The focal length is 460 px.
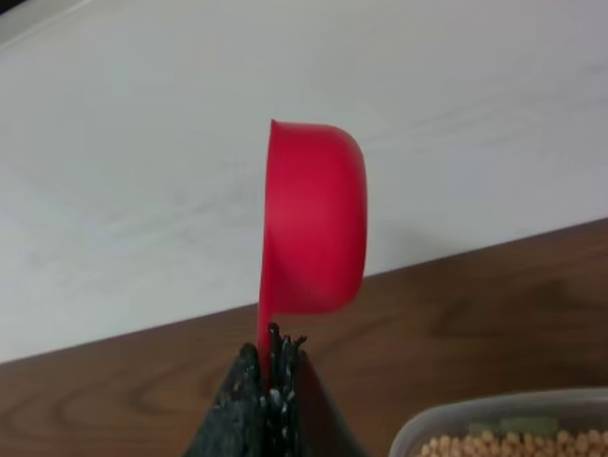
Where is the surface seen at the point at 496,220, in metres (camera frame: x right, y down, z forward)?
(0.193, -0.008, 0.483)

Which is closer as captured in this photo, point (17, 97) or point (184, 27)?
point (184, 27)

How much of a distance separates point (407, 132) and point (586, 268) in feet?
0.660

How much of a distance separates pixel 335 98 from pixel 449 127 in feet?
0.352

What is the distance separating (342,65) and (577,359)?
0.298 meters

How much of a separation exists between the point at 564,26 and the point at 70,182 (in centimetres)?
47.0

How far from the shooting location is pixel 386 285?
0.504m

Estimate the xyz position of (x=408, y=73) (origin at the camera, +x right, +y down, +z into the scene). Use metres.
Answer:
(0.088, -0.133, 0.402)

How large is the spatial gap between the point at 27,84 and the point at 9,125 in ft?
0.172

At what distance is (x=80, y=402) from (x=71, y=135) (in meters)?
0.310

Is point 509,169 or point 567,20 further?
point 509,169

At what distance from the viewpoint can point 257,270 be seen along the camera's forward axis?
20.58 inches

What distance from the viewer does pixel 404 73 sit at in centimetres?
40.2

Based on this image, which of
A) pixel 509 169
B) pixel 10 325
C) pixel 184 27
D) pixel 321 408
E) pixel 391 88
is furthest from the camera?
pixel 10 325

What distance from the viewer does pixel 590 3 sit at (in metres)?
0.372

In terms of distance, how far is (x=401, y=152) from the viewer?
0.442 meters

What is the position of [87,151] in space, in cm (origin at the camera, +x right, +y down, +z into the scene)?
(-21.7, -7.7, 44.1)

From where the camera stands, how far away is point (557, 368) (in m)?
0.369

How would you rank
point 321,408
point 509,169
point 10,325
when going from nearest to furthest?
point 321,408 → point 509,169 → point 10,325

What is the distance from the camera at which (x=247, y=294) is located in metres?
0.542

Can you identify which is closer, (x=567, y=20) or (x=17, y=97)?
(x=567, y=20)

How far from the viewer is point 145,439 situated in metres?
0.444

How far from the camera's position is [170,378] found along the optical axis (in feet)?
1.642
